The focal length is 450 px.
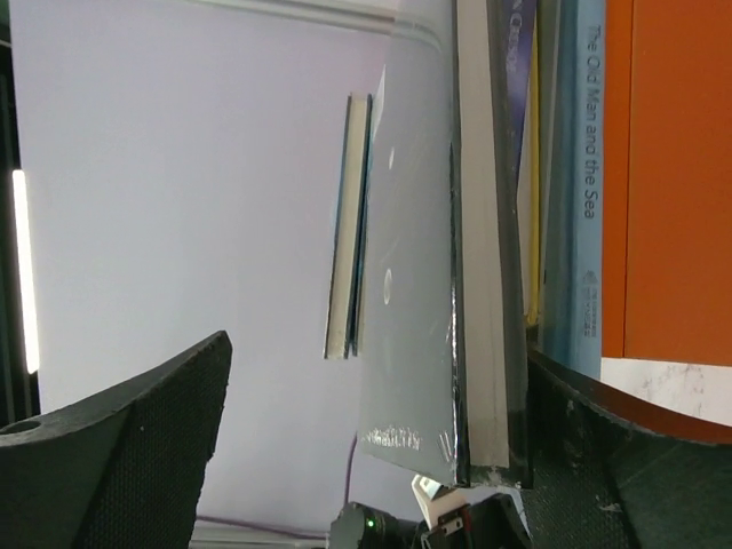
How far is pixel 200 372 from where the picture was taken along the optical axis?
0.385 feet

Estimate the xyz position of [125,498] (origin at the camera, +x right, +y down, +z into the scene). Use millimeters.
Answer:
(-44, 41, 81)

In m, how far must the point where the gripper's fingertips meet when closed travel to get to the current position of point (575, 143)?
0.101

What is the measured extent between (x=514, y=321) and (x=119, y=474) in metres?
0.086

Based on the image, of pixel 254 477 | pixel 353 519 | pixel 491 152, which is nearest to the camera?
pixel 491 152

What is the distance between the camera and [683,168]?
0.163 metres

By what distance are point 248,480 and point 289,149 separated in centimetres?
67.0

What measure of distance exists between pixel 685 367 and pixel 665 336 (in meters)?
0.462

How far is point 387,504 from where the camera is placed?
0.970 m

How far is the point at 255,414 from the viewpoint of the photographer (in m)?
0.872

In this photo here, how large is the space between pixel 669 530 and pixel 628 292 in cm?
10.9

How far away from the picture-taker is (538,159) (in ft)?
0.564

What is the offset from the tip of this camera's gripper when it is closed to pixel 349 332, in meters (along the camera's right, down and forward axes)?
(-0.010, 0.024, 0.207)

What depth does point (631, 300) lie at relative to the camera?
0.511ft

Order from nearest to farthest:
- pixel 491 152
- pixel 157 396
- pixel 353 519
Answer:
pixel 157 396
pixel 491 152
pixel 353 519

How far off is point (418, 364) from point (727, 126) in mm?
149

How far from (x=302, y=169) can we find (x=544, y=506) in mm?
692

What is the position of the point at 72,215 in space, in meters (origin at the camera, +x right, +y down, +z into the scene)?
(-0.478, -0.099, 0.728)

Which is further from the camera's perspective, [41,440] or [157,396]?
[157,396]

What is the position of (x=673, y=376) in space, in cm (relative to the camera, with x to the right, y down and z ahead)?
(37.4, 12.2, 53.6)

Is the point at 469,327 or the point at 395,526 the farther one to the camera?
the point at 395,526

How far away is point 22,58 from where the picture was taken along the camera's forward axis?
655mm

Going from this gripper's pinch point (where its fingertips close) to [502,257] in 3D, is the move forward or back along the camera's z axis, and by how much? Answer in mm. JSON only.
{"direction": "back", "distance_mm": 40}

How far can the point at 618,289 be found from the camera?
0.156 metres

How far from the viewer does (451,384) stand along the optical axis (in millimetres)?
102

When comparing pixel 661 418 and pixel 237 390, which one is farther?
pixel 237 390

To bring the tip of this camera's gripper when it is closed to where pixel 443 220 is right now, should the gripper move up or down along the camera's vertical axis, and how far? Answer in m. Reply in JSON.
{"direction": "up", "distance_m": 0.036}
